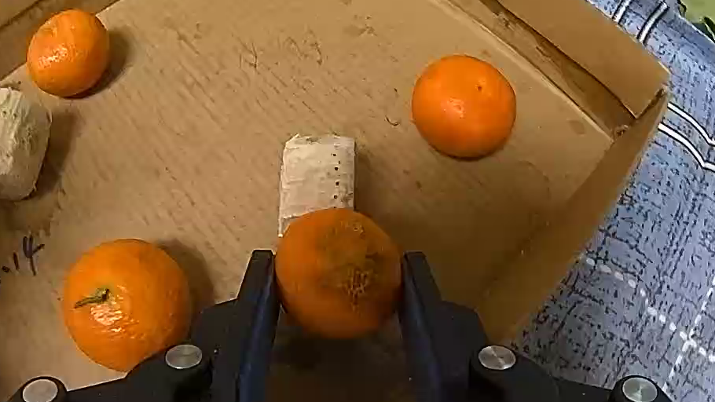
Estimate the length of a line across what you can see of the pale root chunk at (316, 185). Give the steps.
Actual span ≈ 2.0 cm
Opposite edges: (279, 185), (354, 187)
Apparent span = √((354 - 279)² + (187 - 185)²) = 75 px
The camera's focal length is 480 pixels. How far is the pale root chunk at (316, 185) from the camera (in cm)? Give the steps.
Depth = focal length × actual span / apparent span = 480 × 2.0 / 75 = 12.8 cm
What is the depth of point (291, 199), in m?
0.125
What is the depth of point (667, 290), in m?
0.133
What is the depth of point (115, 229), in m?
0.143
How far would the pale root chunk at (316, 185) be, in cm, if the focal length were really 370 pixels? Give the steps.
Depth = focal length × actual span / apparent span = 370 × 2.0 / 75 = 9.9 cm
